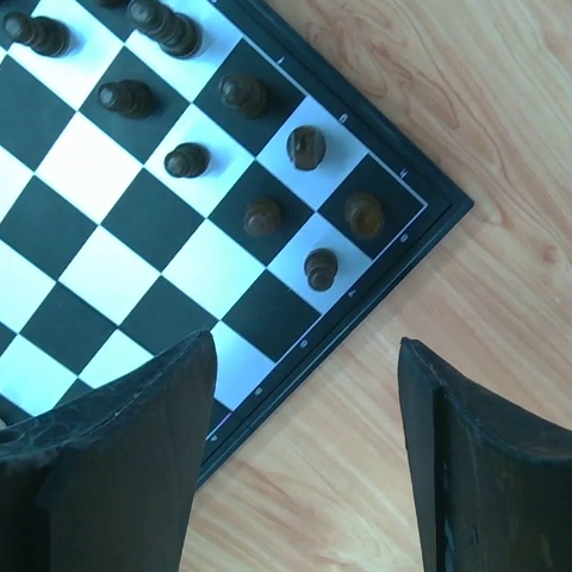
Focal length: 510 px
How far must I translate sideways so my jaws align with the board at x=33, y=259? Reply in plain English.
13.2 centimetres to the left to line up with the board.
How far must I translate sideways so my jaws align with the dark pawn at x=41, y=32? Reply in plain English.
10.6 centimetres to the left to line up with the dark pawn at x=41, y=32.
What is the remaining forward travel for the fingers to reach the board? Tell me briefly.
I'd say 8.0 centimetres.
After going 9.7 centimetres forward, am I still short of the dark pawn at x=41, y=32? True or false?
True.
